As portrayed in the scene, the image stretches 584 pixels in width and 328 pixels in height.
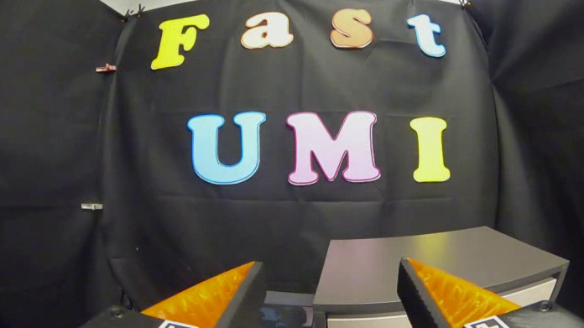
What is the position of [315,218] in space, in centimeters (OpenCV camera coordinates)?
(8.4, 23.8, 102.3)

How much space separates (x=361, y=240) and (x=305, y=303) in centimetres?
24.6

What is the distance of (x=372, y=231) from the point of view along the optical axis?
1.01m

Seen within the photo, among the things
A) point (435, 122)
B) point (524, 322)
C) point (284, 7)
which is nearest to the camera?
point (524, 322)

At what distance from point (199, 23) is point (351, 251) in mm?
1289

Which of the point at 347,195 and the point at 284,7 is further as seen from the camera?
the point at 284,7

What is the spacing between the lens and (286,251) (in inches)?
39.95

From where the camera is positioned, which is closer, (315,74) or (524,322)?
(524,322)

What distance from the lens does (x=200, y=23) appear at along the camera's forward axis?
3.666 feet

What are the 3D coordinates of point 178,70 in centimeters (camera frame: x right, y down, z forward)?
(-52.5, -46.7, 109.8)

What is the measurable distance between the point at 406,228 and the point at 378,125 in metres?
0.48

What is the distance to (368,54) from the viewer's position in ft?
3.46

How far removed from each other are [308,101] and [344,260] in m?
0.77

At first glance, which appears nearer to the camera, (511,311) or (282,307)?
(511,311)

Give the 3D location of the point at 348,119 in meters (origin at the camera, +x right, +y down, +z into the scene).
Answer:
(0.218, -0.200, 1.043)

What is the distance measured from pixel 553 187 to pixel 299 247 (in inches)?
39.97

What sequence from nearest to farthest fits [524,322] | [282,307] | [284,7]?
[524,322], [282,307], [284,7]

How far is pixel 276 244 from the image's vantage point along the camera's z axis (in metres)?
1.02

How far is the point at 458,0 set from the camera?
3.298 feet

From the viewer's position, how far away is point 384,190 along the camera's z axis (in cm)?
101.4

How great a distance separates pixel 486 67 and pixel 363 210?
0.91 m

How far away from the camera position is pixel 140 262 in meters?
1.04

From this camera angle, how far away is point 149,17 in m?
1.14
